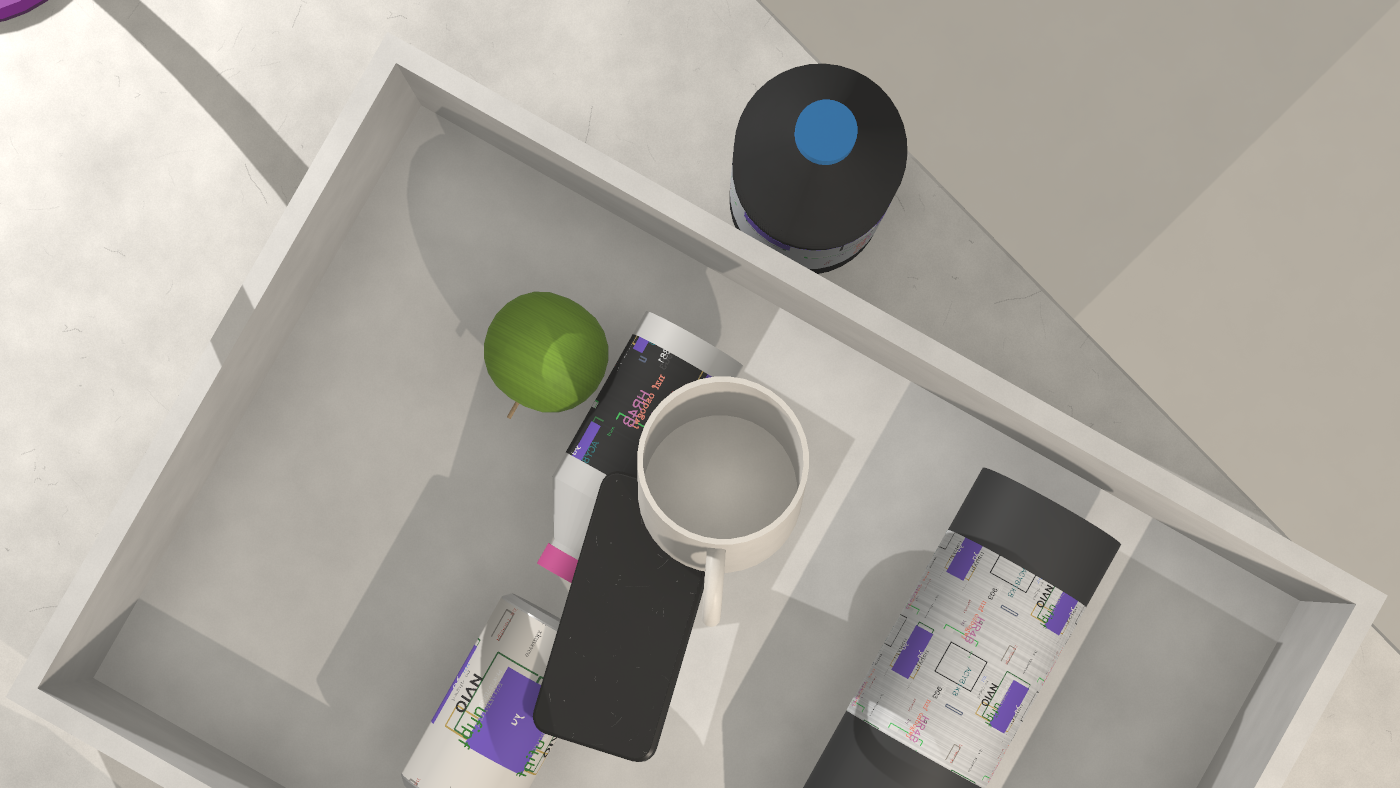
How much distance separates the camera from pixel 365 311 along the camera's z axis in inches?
77.64

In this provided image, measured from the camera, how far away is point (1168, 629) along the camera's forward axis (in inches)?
77.30

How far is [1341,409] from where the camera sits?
291.6cm

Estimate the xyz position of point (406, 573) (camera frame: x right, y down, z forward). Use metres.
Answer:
(-0.167, 0.102, 1.965)

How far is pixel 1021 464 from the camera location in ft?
6.457

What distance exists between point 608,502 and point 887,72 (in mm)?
1110

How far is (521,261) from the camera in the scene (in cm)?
197.4

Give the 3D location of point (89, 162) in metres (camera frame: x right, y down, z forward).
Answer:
(-0.350, -0.133, 1.979)

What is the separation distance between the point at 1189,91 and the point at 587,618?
3.963 ft

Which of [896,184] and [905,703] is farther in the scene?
[905,703]

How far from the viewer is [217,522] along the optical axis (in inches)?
77.40

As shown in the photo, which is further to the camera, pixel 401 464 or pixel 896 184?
pixel 401 464

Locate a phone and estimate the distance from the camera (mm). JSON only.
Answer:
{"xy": [619, 633], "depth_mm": 1881}

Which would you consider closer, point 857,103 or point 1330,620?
point 857,103

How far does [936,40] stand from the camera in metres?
2.932

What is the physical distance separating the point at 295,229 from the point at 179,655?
0.294 m

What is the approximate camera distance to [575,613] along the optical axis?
6.198 ft

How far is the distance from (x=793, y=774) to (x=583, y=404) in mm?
242
